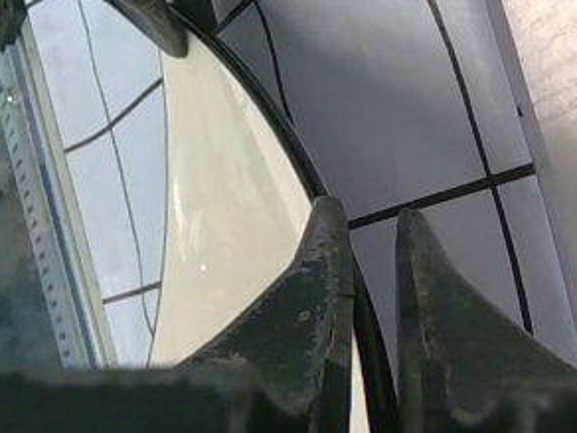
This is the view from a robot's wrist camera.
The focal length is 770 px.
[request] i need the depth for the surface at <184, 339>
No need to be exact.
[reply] approximately 34 centimeters
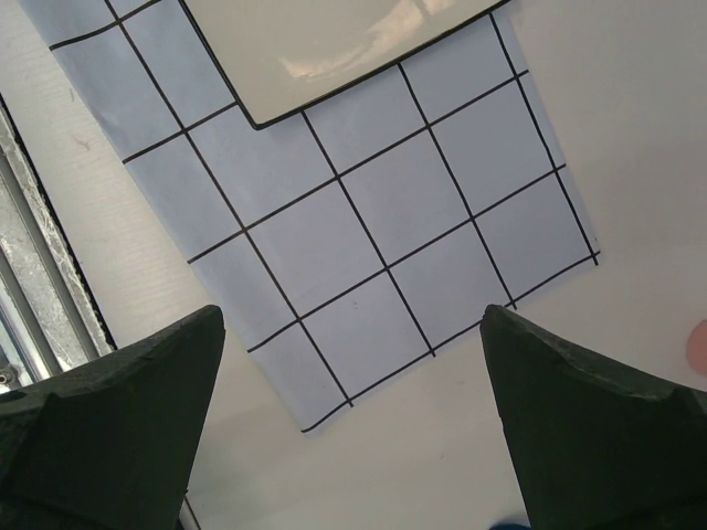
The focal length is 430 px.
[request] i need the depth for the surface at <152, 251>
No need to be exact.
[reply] approximately 32 centimeters
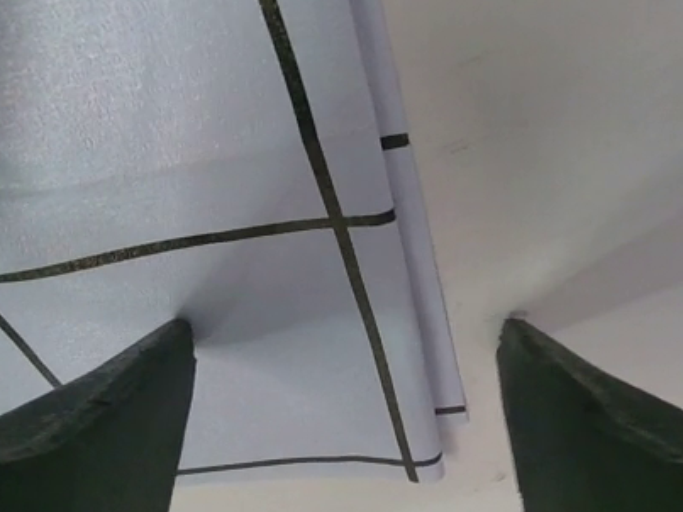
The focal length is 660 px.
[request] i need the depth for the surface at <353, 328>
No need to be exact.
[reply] approximately 15 centimeters
